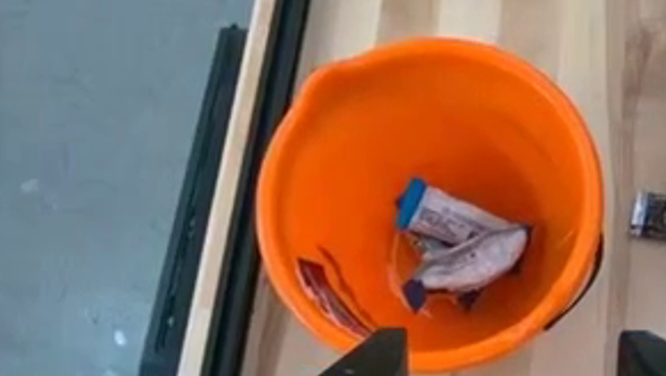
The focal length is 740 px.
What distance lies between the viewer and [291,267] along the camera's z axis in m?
0.368

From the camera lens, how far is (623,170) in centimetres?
46.6

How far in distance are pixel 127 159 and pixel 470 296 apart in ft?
3.960

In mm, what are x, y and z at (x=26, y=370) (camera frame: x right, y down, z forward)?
(-559, 339, 1450)

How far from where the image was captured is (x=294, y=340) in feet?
1.590

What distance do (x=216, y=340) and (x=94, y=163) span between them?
1148 mm

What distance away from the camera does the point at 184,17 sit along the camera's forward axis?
1.615m

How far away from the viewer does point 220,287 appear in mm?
493

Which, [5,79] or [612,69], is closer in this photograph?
[612,69]

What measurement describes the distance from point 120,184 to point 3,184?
249 millimetres

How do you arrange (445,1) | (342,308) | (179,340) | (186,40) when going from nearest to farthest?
(342,308) → (445,1) → (179,340) → (186,40)

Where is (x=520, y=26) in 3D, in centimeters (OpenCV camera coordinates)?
(13.3, -11.4, 51.7)

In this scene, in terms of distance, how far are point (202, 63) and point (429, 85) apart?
1228 mm

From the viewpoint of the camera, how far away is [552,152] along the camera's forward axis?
0.376 metres

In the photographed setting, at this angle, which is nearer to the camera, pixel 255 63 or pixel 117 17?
pixel 255 63

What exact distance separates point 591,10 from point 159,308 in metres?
0.630

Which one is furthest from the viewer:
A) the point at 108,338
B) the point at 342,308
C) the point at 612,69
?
the point at 108,338

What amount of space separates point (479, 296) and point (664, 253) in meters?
0.123

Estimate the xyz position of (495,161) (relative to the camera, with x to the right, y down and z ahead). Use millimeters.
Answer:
(96, -15, 428)

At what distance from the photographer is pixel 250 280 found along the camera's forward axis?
0.496m

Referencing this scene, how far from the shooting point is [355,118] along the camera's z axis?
1.356 ft

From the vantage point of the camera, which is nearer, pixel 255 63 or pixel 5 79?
pixel 255 63

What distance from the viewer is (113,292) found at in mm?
1457
